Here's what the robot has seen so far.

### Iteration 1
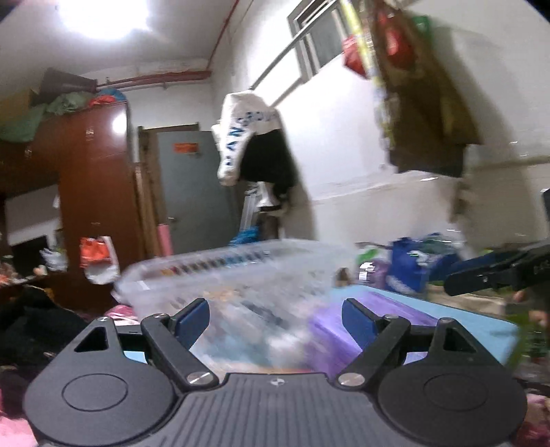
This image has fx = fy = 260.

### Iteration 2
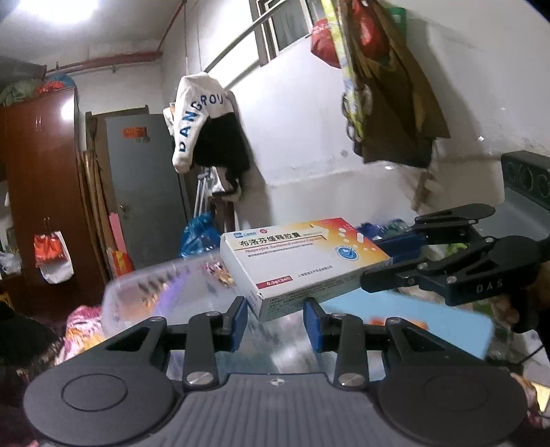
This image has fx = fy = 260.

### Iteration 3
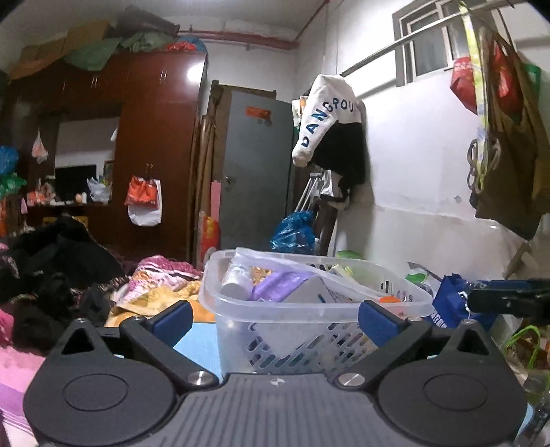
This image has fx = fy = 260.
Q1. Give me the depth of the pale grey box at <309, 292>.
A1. It's about 29 cm away.

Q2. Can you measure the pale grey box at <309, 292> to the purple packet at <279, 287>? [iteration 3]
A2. Looks like 4 cm.

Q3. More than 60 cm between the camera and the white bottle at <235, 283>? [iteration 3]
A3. no

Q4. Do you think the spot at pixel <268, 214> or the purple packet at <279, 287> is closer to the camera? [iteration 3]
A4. The purple packet at <279, 287>.

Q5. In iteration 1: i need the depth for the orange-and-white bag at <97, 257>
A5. Looks like 193 cm.

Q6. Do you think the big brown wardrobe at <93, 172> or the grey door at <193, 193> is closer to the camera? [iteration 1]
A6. The big brown wardrobe is nearer the lens.

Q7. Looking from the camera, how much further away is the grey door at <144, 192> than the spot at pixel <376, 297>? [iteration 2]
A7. It's 196 cm farther away.

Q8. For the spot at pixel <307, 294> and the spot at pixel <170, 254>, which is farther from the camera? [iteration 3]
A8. The spot at pixel <170, 254>.

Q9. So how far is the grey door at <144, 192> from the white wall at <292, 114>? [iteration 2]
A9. Around 194 cm, point to point.

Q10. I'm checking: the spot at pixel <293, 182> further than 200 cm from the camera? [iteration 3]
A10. yes

